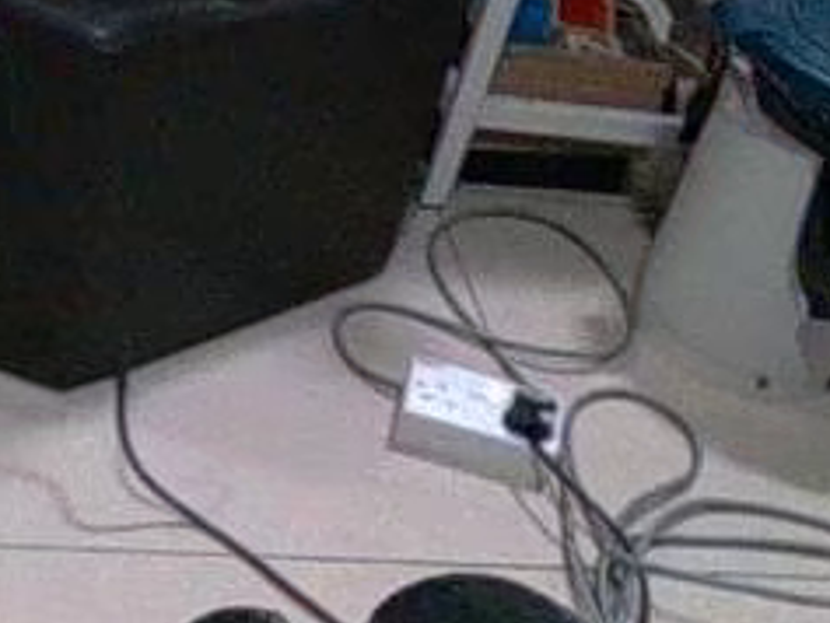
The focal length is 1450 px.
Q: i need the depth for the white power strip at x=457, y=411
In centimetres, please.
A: Depth: 118.6 cm.
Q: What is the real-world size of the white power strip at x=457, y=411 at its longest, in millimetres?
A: That's around 139 mm.
